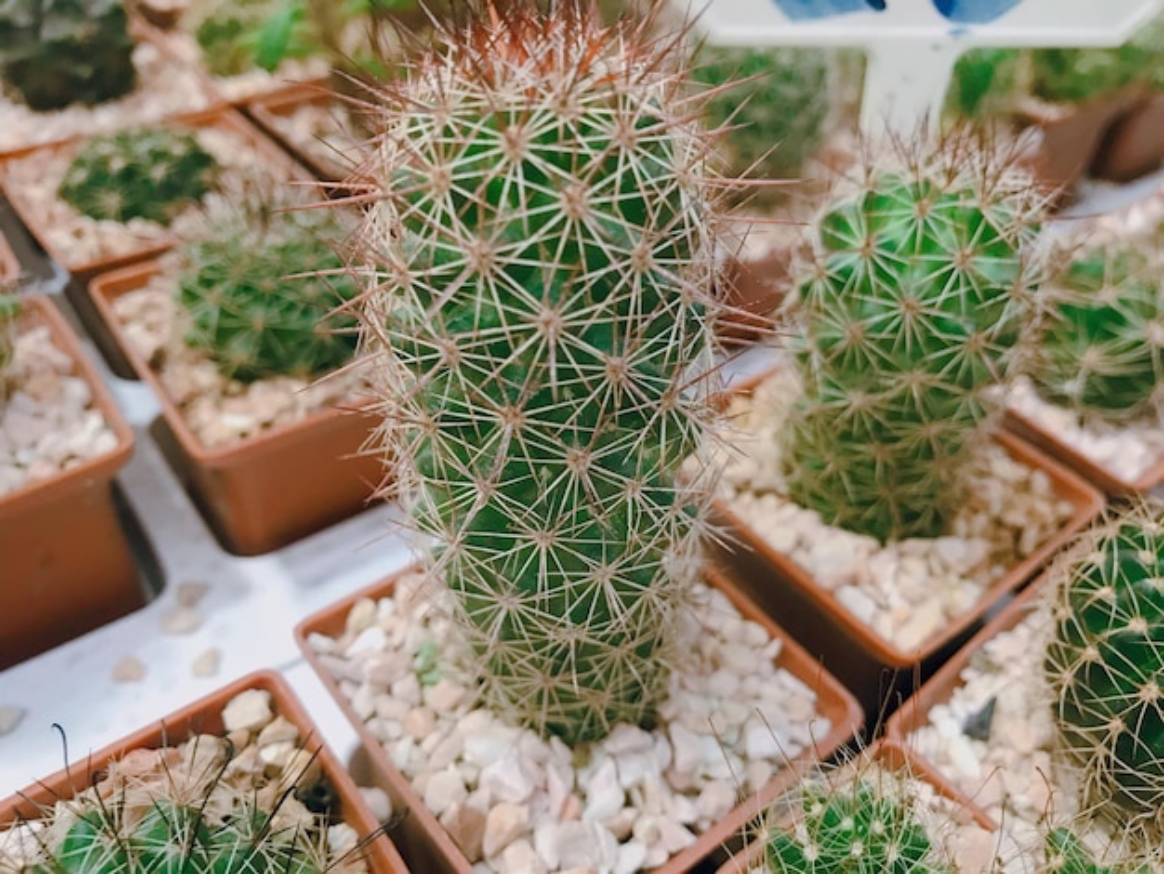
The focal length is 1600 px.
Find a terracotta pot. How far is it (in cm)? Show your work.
Position in the image: (858, 638)
Edges: (791, 627), (1103, 504)
Size in pixels = sqrt((1103 - 791)**2 + (627 - 504)**2) = 335 px
True size ~ 6.0 cm
Distance = focal length * true size / size in pixels = 1600 * 6.0 / 335 = 28.7 cm
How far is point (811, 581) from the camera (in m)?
0.29
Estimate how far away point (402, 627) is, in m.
0.28
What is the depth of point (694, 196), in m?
0.21
